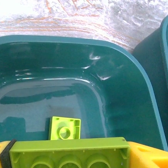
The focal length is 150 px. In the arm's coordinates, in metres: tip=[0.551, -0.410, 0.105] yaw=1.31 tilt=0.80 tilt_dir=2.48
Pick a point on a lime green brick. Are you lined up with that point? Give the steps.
Lime green brick: pixel (68, 164)
Spot straight below the gripper: (68, 150)
Offset right in the picture ≈ -0.005 m
Offset up in the picture ≈ -0.006 m
Picture right, in the arm's axes = (cos(yaw), sin(yaw)) = (cos(1.31), sin(1.31)) = (0.258, 0.966)
Picture up, in the arm's axes = (-sin(yaw), cos(yaw)) = (-0.966, 0.258)
Move = offset right · picture right + offset up · picture up = -0.005 · (0.258, 0.966) + (-0.006) · (-0.966, 0.258) = (0.005, -0.006) m
Goal = tip + move = (0.551, -0.410) + (0.005, -0.006) = (0.556, -0.416) m
Distance to move = √(0.005² + (-0.006)²) = 0.008 m
Lined up (within 0.02 m)? 0.008 < 0.02, so yes
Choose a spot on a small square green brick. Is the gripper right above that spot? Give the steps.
Small square green brick: pixel (64, 129)
Spot straight below the gripper: (68, 150)
Offset right in the picture ≈ 0.019 m (measured in the arm's xy plane; from this camera angle, the point appears left of the landing spot)
Offset up in the picture ≈ 0.015 m
Picture right, in the arm's axes = (cos(yaw), sin(yaw)) = (cos(1.31), sin(1.31)) = (0.258, 0.966)
Picture up, in the arm's axes = (-sin(yaw), cos(yaw)) = (-0.966, 0.258)
Move = offset right · picture right + offset up · picture up = 0.019 · (0.258, 0.966) + 0.015 · (-0.966, 0.258) = (-0.010, 0.022) m
Goal = tip + move = (0.551, -0.410) + (-0.010, 0.022) = (0.541, -0.388) m
Distance to move = √((-0.010)² + 0.022²) = 0.024 m
Lined up (within 0.02 m)? 0.024 ≥ 0.02, so no
